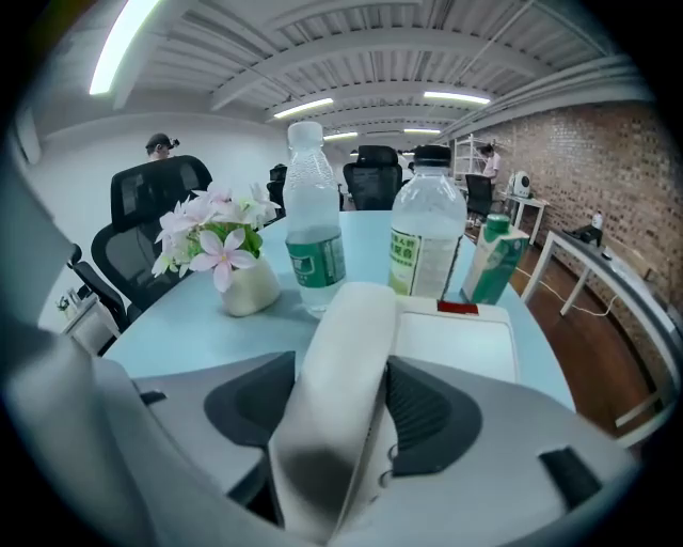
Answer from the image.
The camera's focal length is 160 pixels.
How far is the spot at (404, 149) from me, looking through this camera? Answer in cm. Tell me briefly.
=> About 384.9 cm.
Is it the case that the spot at (290, 296) is closer to the camera than the spot at (241, 300)? Reply YES or NO.
=> NO
Estimate the distance between the camera and the spot at (334, 286). Answer in cm. Answer in a sentence.
=> The depth is 18.1 cm.
Camera-to-spot at (335, 394) range? Answer in cm. Tell me briefly.
=> Roughly 7.4 cm.
